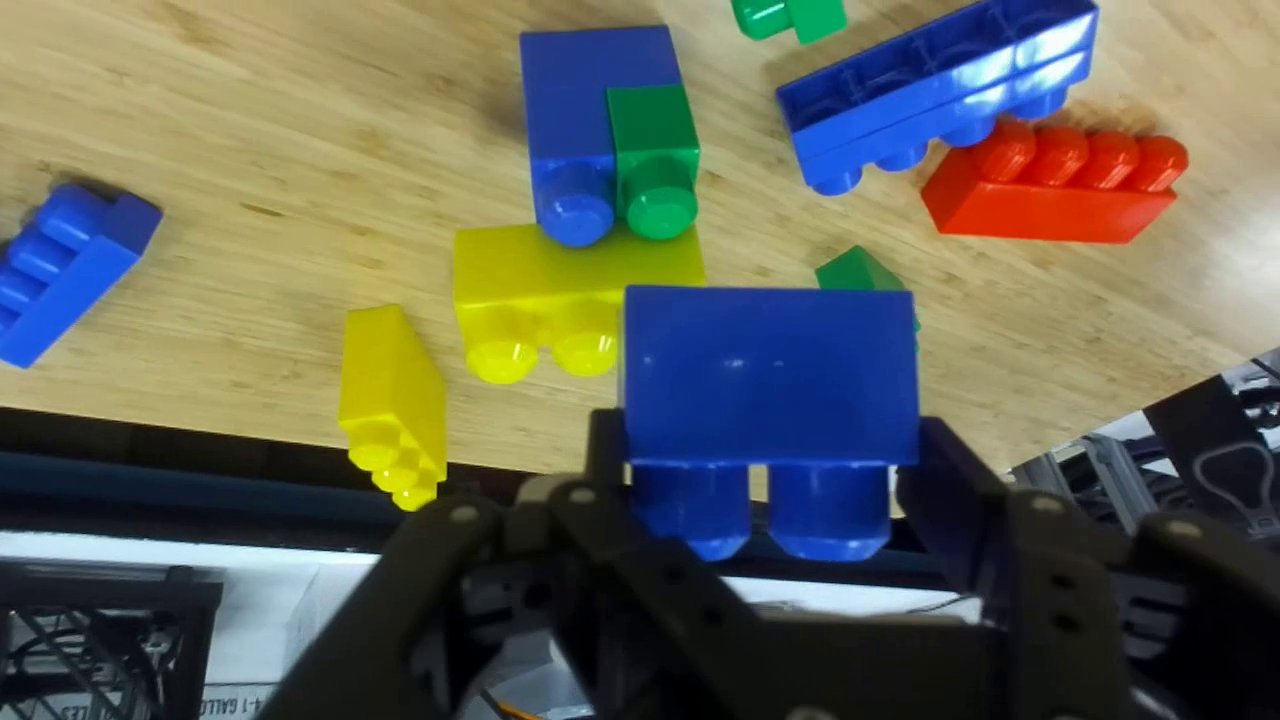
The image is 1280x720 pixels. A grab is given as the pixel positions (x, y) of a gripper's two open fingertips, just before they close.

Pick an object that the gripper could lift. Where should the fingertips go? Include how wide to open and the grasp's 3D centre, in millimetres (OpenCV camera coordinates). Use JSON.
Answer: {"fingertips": [[344, 444], [456, 424]], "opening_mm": 68, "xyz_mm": [-141, 42, 433]}

